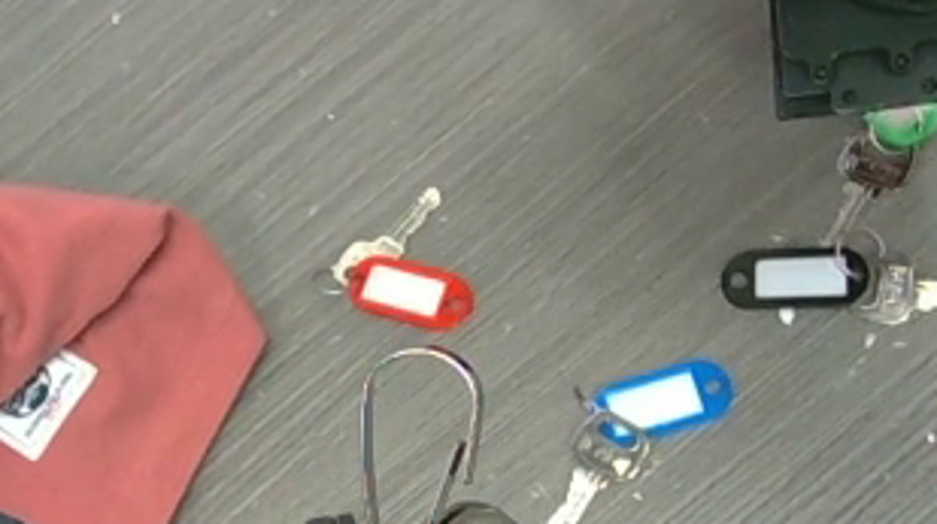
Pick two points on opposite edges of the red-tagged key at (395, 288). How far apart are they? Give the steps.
True span ≈ 4.9 cm
Endpoints: (349, 277), (472, 308)
Apparent span = √((472 − 349)² + (308 − 277)²) = 127 px
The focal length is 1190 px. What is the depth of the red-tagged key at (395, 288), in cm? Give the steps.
Distance from the camera = focal length × true span / apparent span = 1190 × 4.9 / 127 = 45.9 cm
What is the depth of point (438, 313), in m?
0.438
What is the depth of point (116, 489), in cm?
43.0
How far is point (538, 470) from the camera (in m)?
0.412
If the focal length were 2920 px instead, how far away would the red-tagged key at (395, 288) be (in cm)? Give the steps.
Distance from the camera = focal length × true span / apparent span = 2920 × 4.9 / 127 = 112.7 cm
